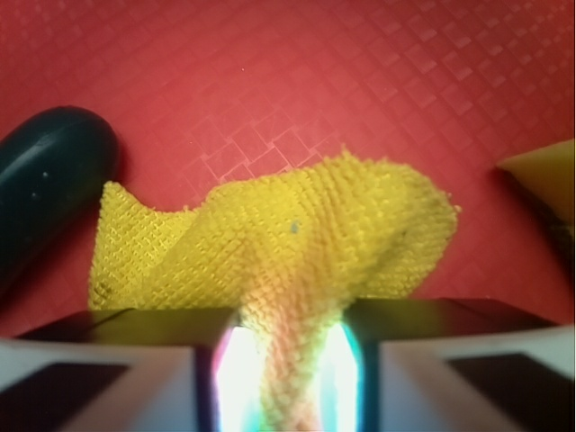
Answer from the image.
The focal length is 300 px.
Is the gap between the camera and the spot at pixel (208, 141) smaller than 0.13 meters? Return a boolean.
true
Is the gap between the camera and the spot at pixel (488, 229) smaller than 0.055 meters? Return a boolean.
false
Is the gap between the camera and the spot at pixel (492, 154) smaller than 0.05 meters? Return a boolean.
false
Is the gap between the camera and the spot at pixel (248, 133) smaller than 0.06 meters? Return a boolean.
false
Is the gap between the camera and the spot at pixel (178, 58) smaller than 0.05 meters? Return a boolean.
false
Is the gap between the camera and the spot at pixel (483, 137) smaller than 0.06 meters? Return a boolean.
false
